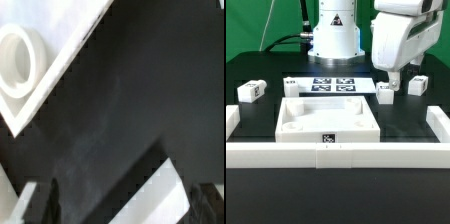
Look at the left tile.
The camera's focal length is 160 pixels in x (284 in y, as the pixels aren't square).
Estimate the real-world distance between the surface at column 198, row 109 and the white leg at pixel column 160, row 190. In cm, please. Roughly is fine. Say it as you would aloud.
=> seven centimetres
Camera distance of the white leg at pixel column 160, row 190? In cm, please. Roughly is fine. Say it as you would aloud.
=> sixteen centimetres
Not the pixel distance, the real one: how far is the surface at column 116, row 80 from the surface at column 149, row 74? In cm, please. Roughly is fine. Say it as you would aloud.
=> three centimetres
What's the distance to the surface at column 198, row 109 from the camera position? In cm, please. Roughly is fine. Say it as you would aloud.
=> seventeen centimetres
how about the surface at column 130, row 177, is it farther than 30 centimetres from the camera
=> nope
